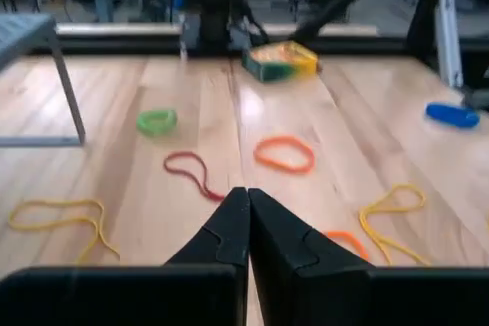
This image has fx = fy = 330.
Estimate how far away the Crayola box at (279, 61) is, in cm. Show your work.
True size ≈ 11.1 cm
Edge pixels: (245, 67), (316, 55)
Apparent size = √((316 - 245)² + (67 - 55)²) = 72 px
Distance from the camera = focal length · true size / apparent size = 330 · 11.1 / 72 = 50.9 cm
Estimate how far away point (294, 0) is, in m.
3.415
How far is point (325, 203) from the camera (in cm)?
29.2
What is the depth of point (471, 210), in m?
0.286
